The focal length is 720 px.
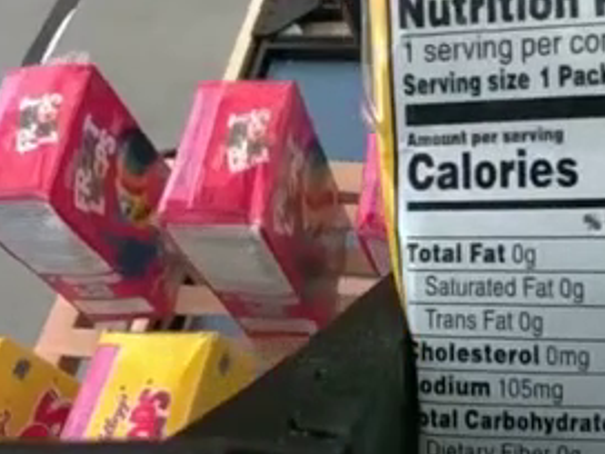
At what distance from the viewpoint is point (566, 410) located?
78mm

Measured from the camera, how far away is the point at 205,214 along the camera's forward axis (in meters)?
0.280

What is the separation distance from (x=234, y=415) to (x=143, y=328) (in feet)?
1.140

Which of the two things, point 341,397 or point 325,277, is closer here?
point 341,397

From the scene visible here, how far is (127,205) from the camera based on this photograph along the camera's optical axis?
362mm

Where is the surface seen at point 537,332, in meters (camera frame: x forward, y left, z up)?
(0.078, -0.026, -0.012)

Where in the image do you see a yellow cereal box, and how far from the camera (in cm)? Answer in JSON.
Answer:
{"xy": [534, 141], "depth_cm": 7.4}

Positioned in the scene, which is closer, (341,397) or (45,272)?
(341,397)

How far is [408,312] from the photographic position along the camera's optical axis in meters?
0.085

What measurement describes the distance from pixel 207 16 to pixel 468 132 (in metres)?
2.090

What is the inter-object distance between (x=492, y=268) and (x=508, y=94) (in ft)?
0.063

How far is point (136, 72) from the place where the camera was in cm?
202.7

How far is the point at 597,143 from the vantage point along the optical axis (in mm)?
72

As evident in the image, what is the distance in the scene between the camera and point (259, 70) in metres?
0.711

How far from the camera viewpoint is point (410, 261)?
82mm

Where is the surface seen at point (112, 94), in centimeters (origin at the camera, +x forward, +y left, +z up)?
(35.0, 8.4, 6.1)
